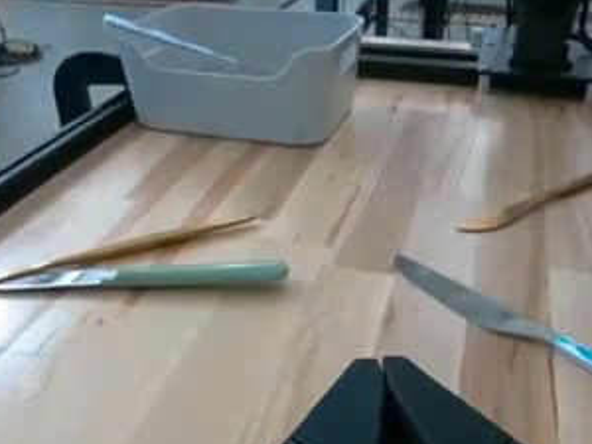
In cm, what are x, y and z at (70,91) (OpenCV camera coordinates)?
(-21.9, -12.5, 64.5)

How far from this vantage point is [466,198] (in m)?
0.459

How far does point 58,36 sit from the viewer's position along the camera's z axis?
421.4cm

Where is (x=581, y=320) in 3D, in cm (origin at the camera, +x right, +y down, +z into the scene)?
(15.3, 5.3, 33.1)

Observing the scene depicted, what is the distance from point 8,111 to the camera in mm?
3251

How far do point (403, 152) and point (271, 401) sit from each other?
300 mm

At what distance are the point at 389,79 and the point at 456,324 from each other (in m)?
0.430

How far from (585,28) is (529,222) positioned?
34.8cm

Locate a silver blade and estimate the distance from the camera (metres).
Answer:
(476, 306), 0.345 metres

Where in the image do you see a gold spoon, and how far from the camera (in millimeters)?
(561, 190), 461 millimeters

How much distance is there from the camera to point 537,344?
316 mm

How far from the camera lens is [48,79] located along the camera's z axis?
12.021 feet

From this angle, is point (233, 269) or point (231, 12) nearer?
point (233, 269)

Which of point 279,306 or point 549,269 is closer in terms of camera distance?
point 279,306

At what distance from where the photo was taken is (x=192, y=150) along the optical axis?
0.546m

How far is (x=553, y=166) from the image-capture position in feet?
1.650

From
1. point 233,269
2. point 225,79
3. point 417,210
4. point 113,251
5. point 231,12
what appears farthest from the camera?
point 231,12

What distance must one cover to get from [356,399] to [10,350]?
0.287 metres

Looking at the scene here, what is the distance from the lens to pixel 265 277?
0.362 meters
